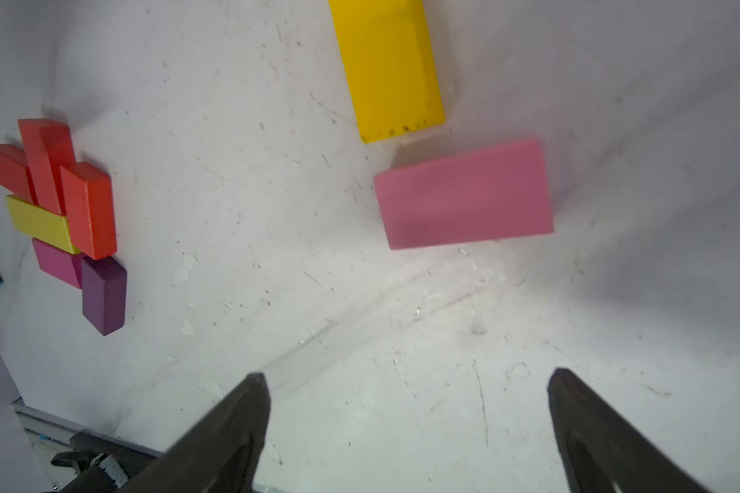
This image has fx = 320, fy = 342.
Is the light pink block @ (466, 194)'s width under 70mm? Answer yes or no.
Yes.
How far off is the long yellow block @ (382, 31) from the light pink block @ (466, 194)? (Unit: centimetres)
Around 5.9cm.
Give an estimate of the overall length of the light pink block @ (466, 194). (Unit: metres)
Around 0.060m.
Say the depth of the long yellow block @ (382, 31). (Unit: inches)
Around 4.3in.
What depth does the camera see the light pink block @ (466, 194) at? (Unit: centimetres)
Around 11.1cm.
